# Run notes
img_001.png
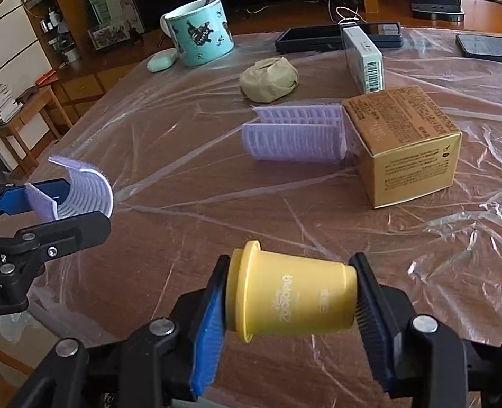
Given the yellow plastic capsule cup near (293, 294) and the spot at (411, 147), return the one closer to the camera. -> the yellow plastic capsule cup near (293, 294)
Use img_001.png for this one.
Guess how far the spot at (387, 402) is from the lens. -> approx. 4.7 in
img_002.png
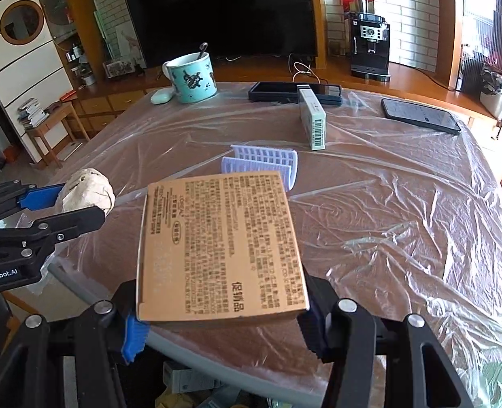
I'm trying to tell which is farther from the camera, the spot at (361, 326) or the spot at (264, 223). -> the spot at (264, 223)
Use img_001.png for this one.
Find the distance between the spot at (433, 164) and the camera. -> approx. 6.5 in
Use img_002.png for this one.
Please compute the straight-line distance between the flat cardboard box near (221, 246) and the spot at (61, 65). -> approx. 122.0 in
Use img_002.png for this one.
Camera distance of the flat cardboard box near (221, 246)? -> approx. 3.3 in
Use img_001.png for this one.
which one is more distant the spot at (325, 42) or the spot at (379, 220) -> the spot at (325, 42)
